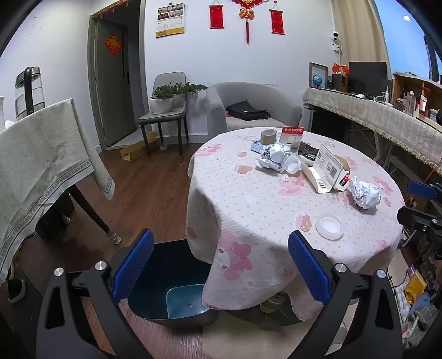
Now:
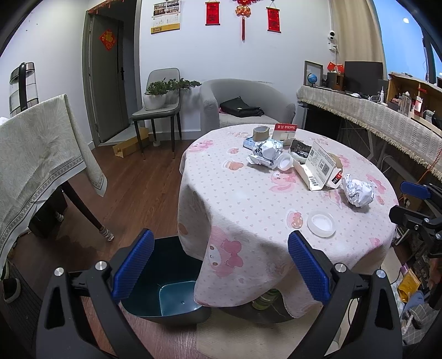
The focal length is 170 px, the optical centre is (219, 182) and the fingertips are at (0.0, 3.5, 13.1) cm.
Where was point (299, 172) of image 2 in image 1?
[306, 175]
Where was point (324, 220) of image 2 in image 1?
[332, 222]
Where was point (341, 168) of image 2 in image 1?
[348, 171]
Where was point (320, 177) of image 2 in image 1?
[328, 179]
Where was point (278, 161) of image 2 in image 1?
[286, 164]
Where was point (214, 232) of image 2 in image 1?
[223, 235]
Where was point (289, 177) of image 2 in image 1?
[297, 181]
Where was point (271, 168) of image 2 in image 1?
[279, 171]
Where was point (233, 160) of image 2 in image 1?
[241, 163]
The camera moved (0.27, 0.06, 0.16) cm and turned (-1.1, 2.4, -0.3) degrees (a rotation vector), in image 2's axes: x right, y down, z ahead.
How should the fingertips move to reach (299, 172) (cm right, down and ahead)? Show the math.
Match in image 1: (306, 175)
Lens distortion: small
Corrected for the turn = (306, 175) rotated by (1.1, -2.4, 0.3) degrees = (297, 172)
Shift in x = 297 - 299 = -2 px, too small to triangulate
Depth ~ 26.4 cm
Right of the camera ~ 13.4 cm
Down from the camera ~ -1.7 cm
From the fingertips = (right, down, depth) - fingertips = (13.4, -1.7, 26.4) - (0.0, 3.5, 13.1) = (13.4, -5.2, 13.3) cm
Between the fingers? no
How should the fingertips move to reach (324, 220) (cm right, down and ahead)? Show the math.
Match in image 1: (332, 222)
Lens distortion: too large to triangulate
Depth ~ 18.1 cm
Right of the camera ~ 13.2 cm
Down from the camera ~ 4.7 cm
From the fingertips = (right, down, depth) - fingertips = (13.2, 4.7, 18.1) - (0.0, 3.5, 13.1) = (13.2, 1.2, 5.0) cm
Between the fingers? no
